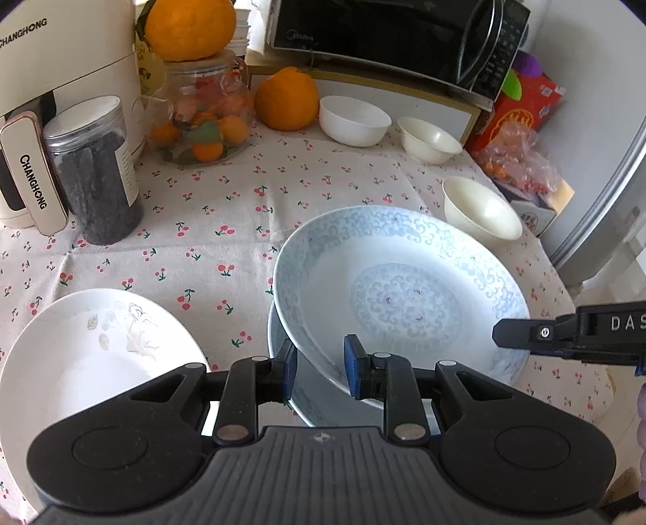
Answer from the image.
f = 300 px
Input: Where in the image can you see the cherry-print tablecloth? Don't guess: give "not visible" if it isn't shown.
Output: (x=226, y=210)
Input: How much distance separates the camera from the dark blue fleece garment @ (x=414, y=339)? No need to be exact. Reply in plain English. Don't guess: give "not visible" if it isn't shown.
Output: not visible
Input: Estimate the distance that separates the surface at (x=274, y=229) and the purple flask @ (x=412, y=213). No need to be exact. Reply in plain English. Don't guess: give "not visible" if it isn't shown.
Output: not visible
